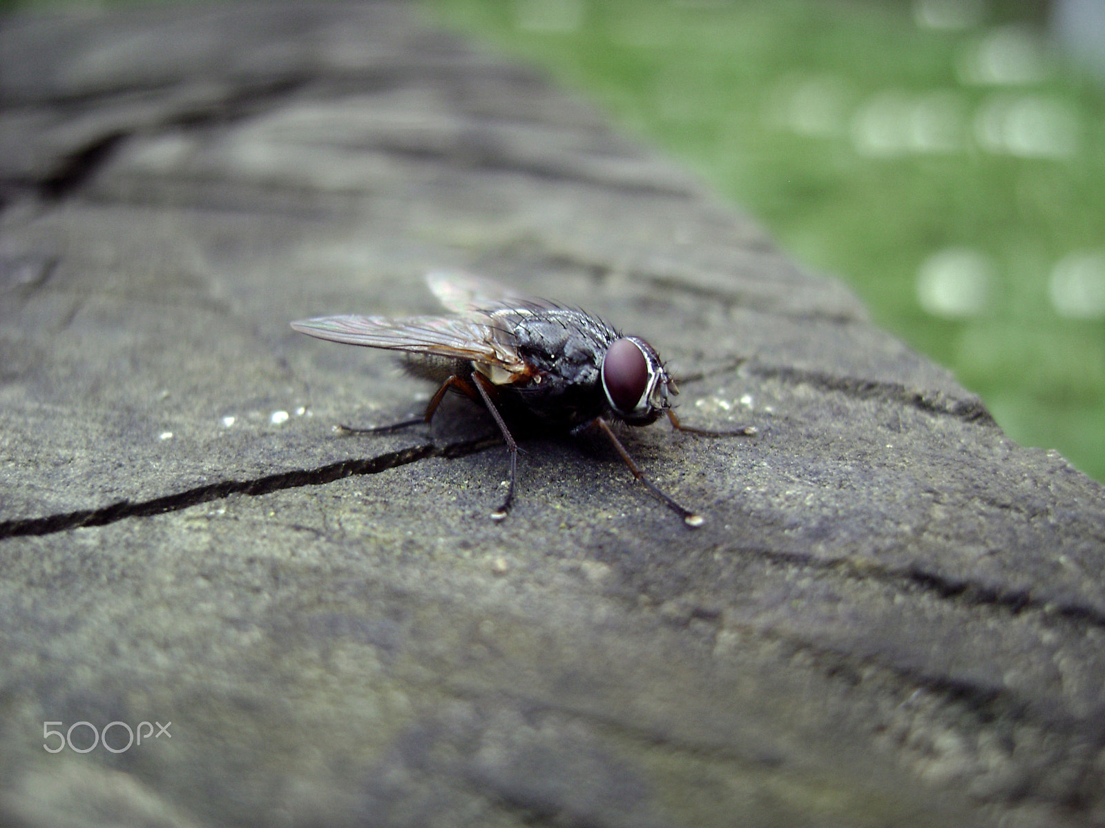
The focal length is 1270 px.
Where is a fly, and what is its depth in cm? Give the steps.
Position in the image: (524, 369)
Edge pixels: (292, 323), (749, 435)
Size in pixels = √((749 − 292)² + (435 − 323)²) = 471 px
Real size ≈ 1.0 cm
Depth = focal length × real size / size in pixels = 1270 × 1.0 / 471 = 2.7 cm
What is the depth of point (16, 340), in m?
0.03
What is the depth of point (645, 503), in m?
0.03
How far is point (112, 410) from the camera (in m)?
0.03
